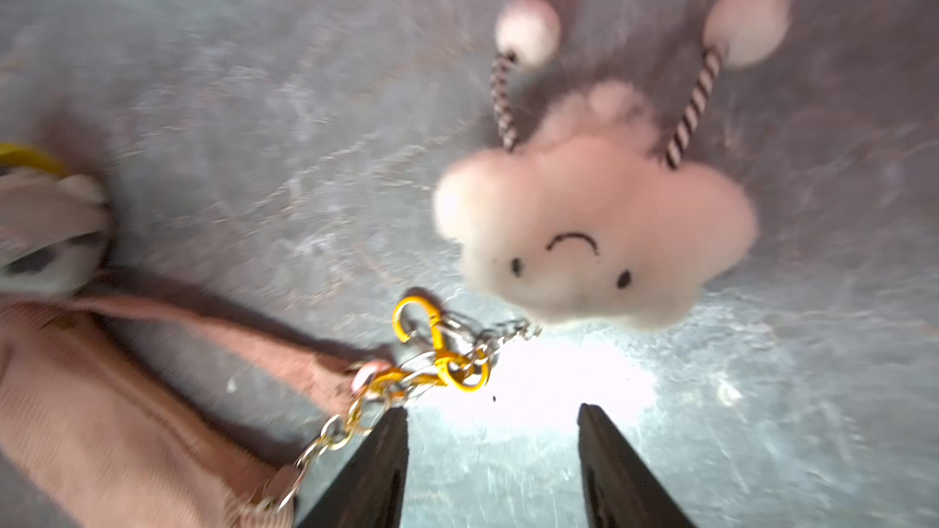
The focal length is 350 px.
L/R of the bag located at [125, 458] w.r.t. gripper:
left
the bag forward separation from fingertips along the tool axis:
8.5 cm
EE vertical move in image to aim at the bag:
down
